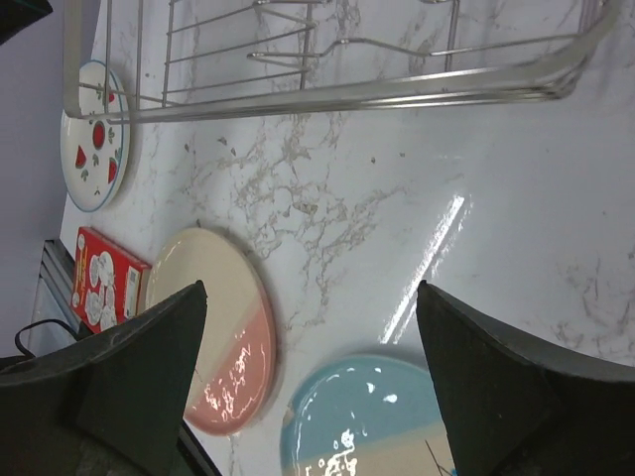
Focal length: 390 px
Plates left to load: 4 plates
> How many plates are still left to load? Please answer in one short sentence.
There are 4 plates left to load.
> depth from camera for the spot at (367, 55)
It's 28.0 centimeters away.
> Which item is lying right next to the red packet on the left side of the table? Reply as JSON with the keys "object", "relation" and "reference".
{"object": "cream and pink plate", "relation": "next to", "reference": "red packet"}
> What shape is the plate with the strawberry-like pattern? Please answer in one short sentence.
It is round.
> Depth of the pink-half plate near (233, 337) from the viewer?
It's about 37.2 centimeters away.
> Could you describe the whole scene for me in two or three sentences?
A wire rack stands on a pale marble-patterned surface, with several plates and a red packet around it. Two dark gripper fingers reach in from the bottom of the view, and a bright streak of light reflects off the surface.
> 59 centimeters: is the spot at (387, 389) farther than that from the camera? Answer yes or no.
No
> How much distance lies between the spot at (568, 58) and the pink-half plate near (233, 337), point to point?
About 33.2 centimeters apart.
